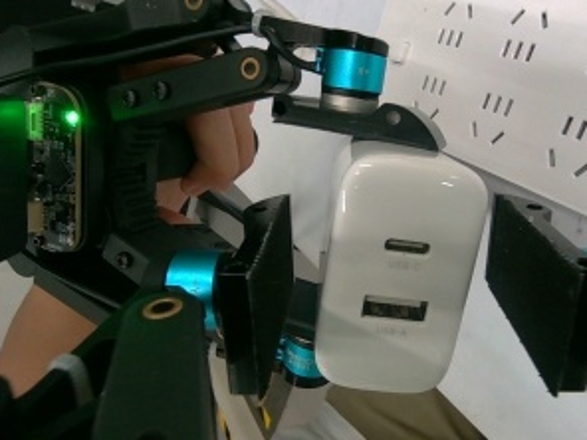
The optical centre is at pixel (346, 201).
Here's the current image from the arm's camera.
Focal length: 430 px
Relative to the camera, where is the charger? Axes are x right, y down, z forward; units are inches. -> (0.3, 0.0, 2.5)
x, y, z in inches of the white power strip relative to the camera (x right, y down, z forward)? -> (3.6, -1.4, 6.9)
